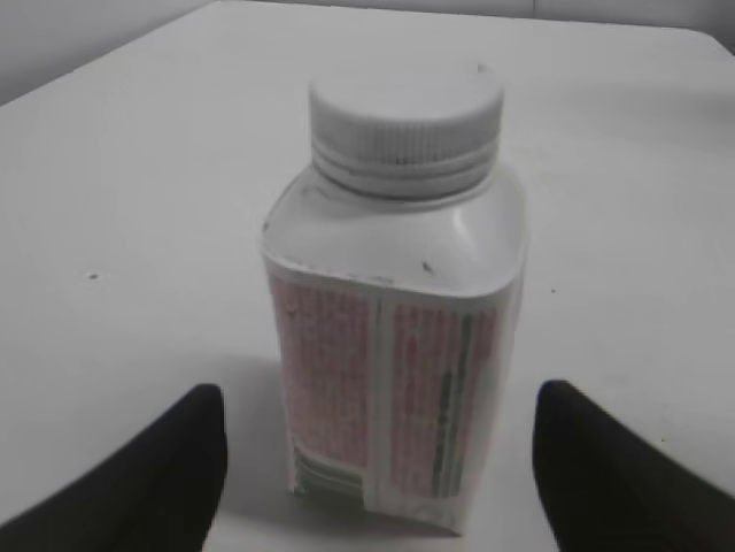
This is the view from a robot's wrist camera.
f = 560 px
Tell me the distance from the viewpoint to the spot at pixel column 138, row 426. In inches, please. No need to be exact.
The spot at pixel column 138, row 426 sits 9 inches from the camera.
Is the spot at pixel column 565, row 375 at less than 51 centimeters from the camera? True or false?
true
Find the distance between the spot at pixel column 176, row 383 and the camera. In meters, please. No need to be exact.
The spot at pixel column 176, row 383 has a depth from the camera of 0.24 meters.
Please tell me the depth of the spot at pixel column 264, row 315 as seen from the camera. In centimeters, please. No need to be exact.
The spot at pixel column 264, row 315 lies at roughly 27 centimeters from the camera.
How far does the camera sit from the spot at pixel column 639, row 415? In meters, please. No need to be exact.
Seen from the camera, the spot at pixel column 639, row 415 lies at a depth of 0.22 meters.
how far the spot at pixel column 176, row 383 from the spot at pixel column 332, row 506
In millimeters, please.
Measured point to point, the spot at pixel column 176, row 383 and the spot at pixel column 332, row 506 are 86 millimeters apart.
